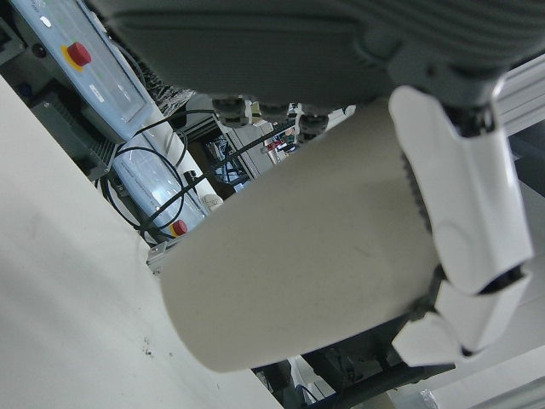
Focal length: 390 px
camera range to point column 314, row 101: 0.093 m
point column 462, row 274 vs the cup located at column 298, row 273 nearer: point column 462, row 274
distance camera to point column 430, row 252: 0.103 m
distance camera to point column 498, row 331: 0.089 m
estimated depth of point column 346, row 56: 0.078 m
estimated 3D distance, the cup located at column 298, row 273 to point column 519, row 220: 0.056 m
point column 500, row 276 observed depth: 0.080 m
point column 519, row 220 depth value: 0.075 m
